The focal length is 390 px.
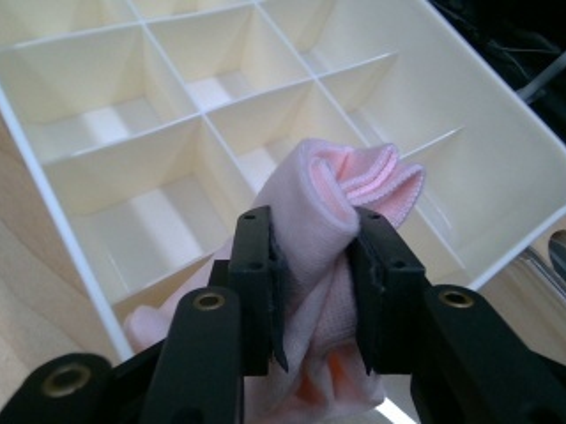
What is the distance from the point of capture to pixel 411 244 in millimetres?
182

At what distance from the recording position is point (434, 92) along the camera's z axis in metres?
0.21

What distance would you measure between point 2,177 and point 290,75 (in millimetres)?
150

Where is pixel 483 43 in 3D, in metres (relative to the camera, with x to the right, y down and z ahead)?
(0.788, -0.664, 1.514)

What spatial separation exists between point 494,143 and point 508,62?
1611mm

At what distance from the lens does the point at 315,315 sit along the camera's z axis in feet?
0.30

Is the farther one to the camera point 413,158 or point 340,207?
point 413,158

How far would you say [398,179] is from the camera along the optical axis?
11.0 cm

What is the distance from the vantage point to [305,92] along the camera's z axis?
0.20 metres

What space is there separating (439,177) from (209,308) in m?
0.19

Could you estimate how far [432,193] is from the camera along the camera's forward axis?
232 millimetres

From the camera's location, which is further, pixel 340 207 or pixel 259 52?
pixel 259 52

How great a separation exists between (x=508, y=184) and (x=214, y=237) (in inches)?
5.91

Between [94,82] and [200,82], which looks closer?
[94,82]

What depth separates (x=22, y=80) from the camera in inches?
6.56

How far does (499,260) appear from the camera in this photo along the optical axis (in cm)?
13.5

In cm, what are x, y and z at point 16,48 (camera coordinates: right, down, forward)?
(-10.9, -6.7, 15.4)

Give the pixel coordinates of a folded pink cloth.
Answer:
[326, 212]
